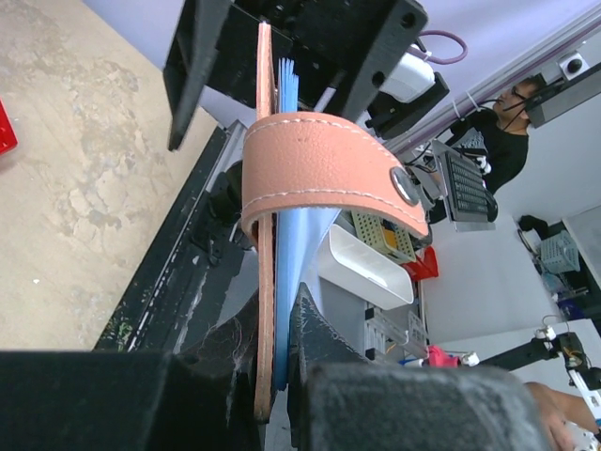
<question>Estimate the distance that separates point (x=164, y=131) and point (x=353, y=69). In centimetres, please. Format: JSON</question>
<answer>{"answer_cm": 60.4}</answer>
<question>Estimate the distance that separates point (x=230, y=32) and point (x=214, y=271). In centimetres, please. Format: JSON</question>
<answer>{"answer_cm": 48.9}</answer>
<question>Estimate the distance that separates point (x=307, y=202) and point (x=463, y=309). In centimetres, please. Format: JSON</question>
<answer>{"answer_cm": 325.7}</answer>
